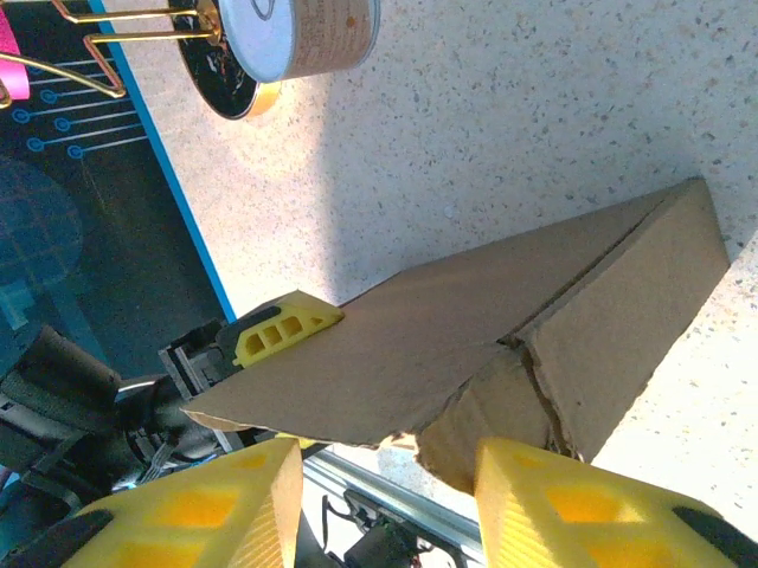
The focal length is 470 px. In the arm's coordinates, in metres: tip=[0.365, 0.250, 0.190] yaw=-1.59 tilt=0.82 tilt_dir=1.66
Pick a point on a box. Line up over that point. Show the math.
Box: at (527, 337)
Spot straight below the gripper: (419, 435)
Offset right in the picture ≈ 0.002 m
Offset up in the picture ≈ 0.008 m
Picture right, in the arm's axes = (cos(yaw), sin(yaw)) = (cos(-1.59), sin(-1.59)) = (-0.019, -1.000)
Picture up, in the arm's axes = (-sin(yaw), cos(yaw)) = (1.000, -0.019)
Move = offset right * picture right + offset up * picture up = 0.002 * (-0.019, -1.000) + 0.008 * (1.000, -0.019) = (0.008, -0.002) m
New position = tip + move = (0.365, 0.250) + (0.008, -0.002) = (0.373, 0.248) m
Length of the move = sqrt(0.008^2 + (-0.002)^2) = 0.008 m
Lined up already (within 0.02 m)? 0.008 < 0.02, so yes
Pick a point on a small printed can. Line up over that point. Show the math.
Small printed can: at (280, 38)
Spot straight below the gripper: (419, 435)
Offset right in the picture ≈ -0.201 m
Offset up in the picture ≈ 0.067 m
Picture right, in the arm's axes = (cos(yaw), sin(yaw)) = (cos(-1.59), sin(-1.59)) = (-0.019, -1.000)
Picture up, in the arm's axes = (-sin(yaw), cos(yaw)) = (1.000, -0.019)
Move = offset right * picture right + offset up * picture up = -0.201 * (-0.019, -1.000) + 0.067 * (1.000, -0.019) = (0.071, 0.200) m
New position = tip + move = (0.365, 0.250) + (0.071, 0.200) = (0.436, 0.450) m
Length of the move = sqrt(0.071^2 + 0.200^2) = 0.212 m
Lined up already (within 0.02 m)? 0.212 >= 0.02, so no
